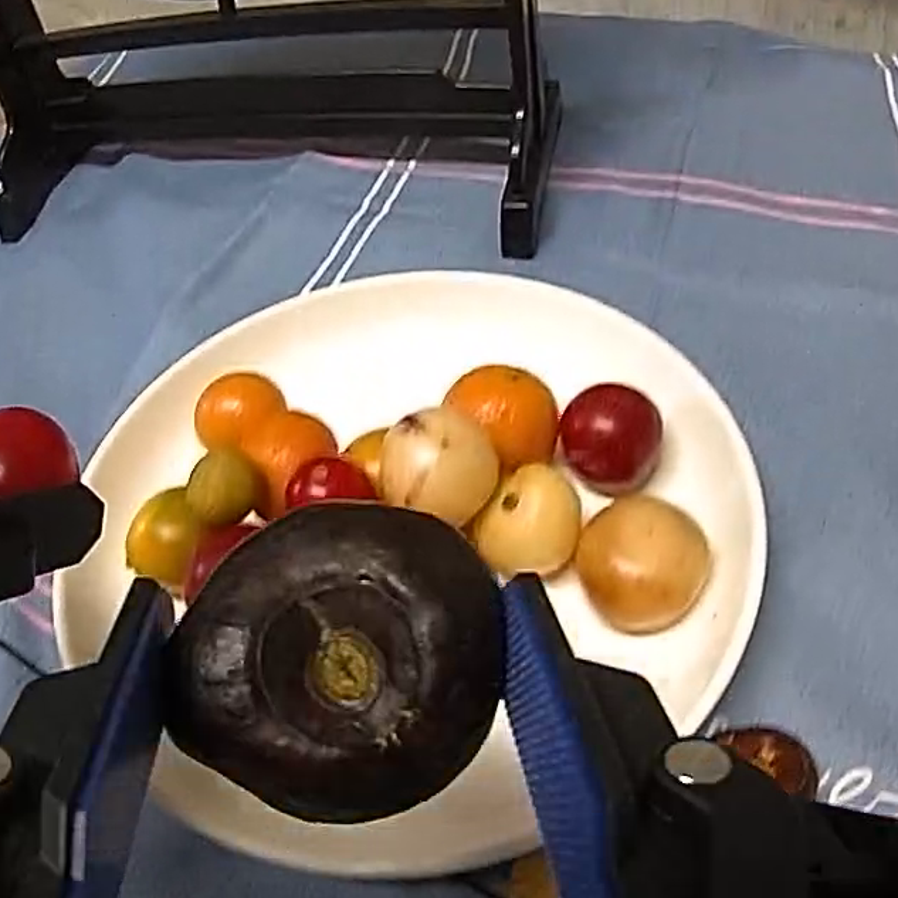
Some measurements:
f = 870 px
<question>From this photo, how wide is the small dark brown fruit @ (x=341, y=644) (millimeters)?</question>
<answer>44</answer>
